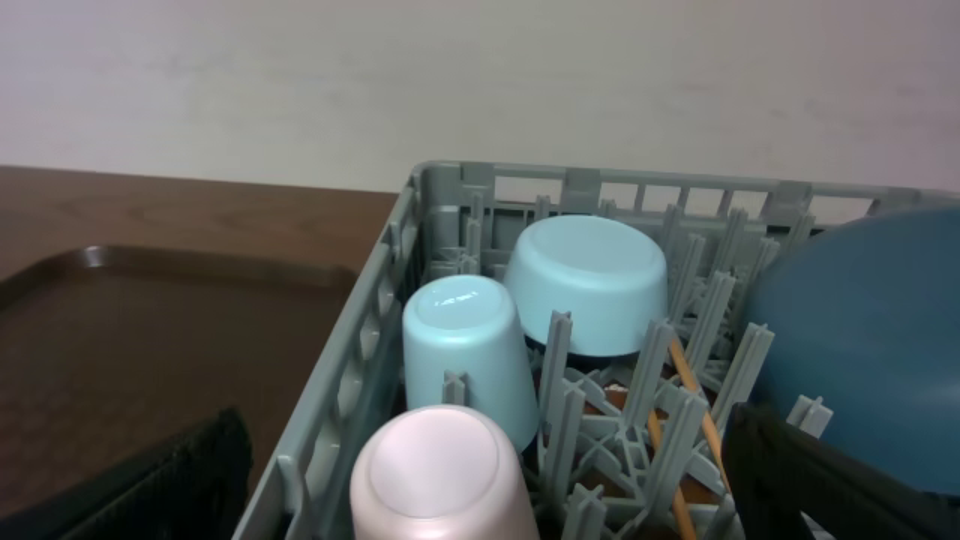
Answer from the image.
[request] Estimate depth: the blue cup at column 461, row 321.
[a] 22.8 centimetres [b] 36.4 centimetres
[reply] [a] 22.8 centimetres
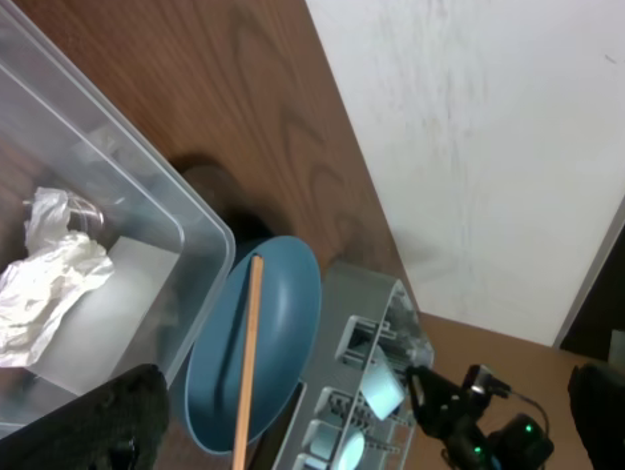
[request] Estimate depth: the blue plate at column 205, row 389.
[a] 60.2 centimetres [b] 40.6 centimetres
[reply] [b] 40.6 centimetres
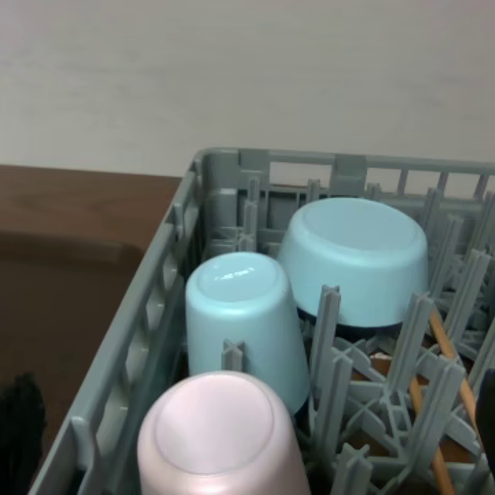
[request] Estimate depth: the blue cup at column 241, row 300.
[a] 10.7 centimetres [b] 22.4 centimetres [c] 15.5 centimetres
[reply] [b] 22.4 centimetres
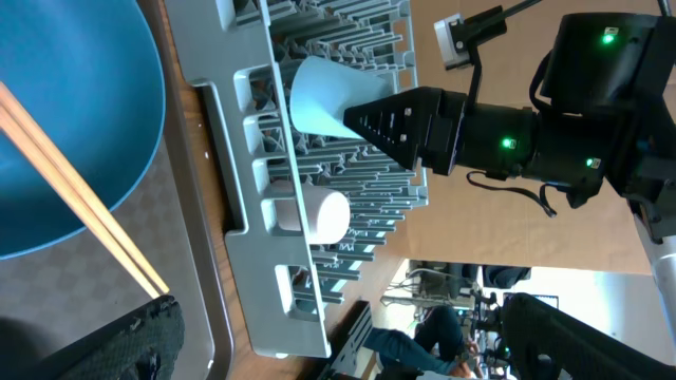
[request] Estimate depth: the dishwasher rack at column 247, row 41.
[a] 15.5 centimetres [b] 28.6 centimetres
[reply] [b] 28.6 centimetres
